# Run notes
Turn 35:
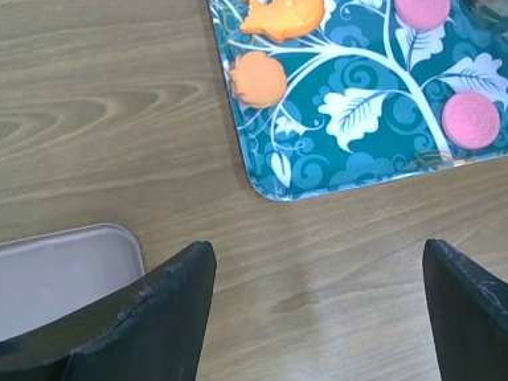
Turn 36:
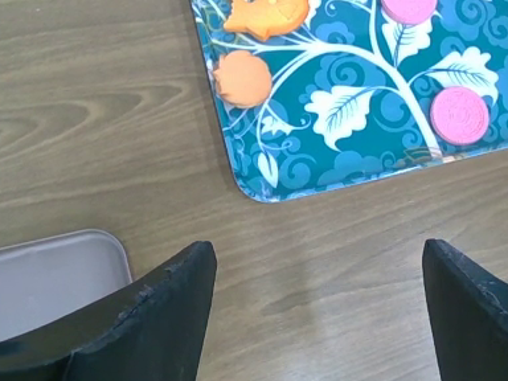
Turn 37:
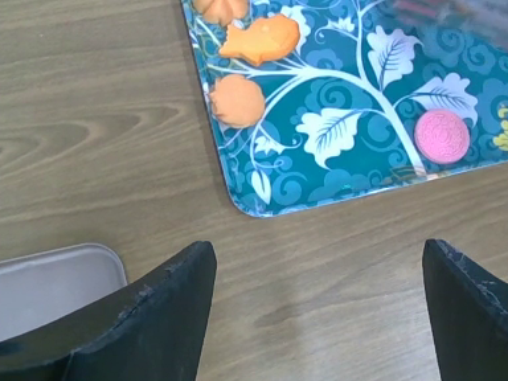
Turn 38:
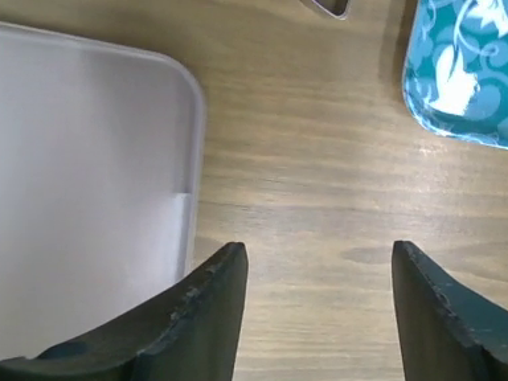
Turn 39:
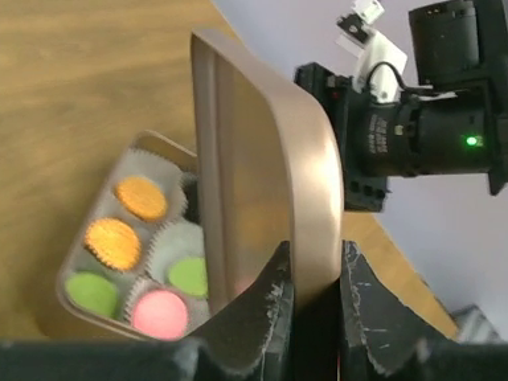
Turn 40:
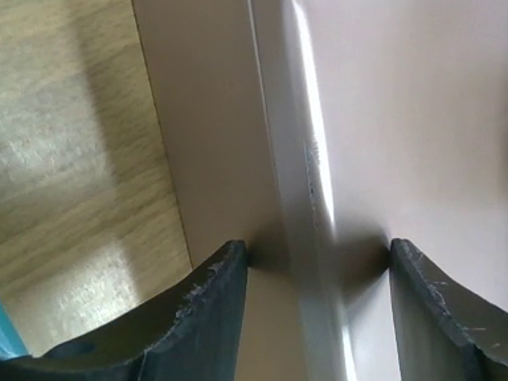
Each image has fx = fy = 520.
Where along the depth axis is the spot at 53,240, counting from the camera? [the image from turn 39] About 44.2 centimetres.
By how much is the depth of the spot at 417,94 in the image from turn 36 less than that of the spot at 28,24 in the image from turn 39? 18.4 centimetres.
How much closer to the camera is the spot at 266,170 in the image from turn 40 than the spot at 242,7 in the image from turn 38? 7.7 centimetres.
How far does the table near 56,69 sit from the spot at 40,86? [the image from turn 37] About 1.7 centimetres.
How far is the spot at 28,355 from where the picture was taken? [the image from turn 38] About 25.5 centimetres.
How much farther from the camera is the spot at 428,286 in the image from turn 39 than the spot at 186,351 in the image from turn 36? 62.3 centimetres.
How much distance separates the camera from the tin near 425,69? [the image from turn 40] About 15.1 centimetres.
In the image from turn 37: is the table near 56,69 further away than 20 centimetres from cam Yep.
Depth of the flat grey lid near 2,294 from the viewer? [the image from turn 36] About 33.3 centimetres.
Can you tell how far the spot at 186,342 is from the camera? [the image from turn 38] About 8.6 centimetres.
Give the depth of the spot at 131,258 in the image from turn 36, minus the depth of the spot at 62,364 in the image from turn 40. 27.4 centimetres.
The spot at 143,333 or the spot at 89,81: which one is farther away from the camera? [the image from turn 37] The spot at 89,81.
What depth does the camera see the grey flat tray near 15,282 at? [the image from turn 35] About 33.7 centimetres.
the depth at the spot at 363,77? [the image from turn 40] About 13.2 centimetres.
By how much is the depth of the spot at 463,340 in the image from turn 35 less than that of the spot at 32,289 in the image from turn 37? 23.8 centimetres.
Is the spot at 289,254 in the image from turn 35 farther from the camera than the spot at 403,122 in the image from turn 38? Yep.
